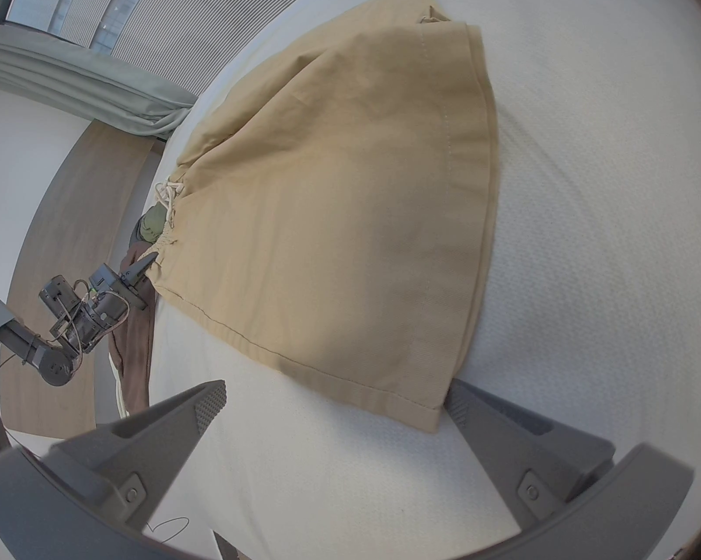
What is the depth value of the spot at (459, 233) (mm)? Leave out the unit.

88

What is the depth value of the spot at (263, 303) (mm)? Leave out the unit.

145

What is the depth value of the spot at (161, 352) (mm)? Leave out the unit.

265

What is the depth value of the spot at (168, 393) (mm)? Leave out the unit.

225

What is the depth value of the spot at (496, 272) (mm)? Leave out the unit.

79

